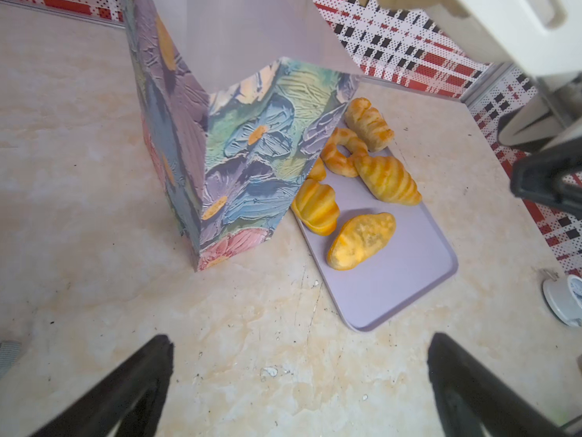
the lavender tray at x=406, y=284 sideways distance from gripper	Right 0.177 meters.
end effector to the lavender tray axial	0.261 meters.
